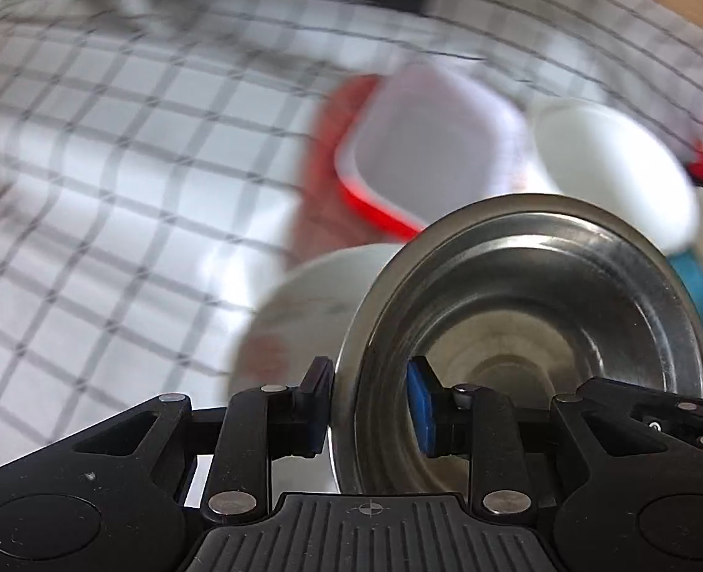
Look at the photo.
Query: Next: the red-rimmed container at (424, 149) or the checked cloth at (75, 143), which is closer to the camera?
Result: Looks like the checked cloth.
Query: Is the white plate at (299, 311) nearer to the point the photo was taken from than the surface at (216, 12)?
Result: yes
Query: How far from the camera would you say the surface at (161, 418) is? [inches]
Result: The surface at (161, 418) sits about 3.4 in away.
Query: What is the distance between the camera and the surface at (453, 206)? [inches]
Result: Estimated at 13.2 in.
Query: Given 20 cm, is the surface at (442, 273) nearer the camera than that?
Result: yes
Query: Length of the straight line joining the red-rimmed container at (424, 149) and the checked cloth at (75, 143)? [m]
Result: I get 0.260 m.
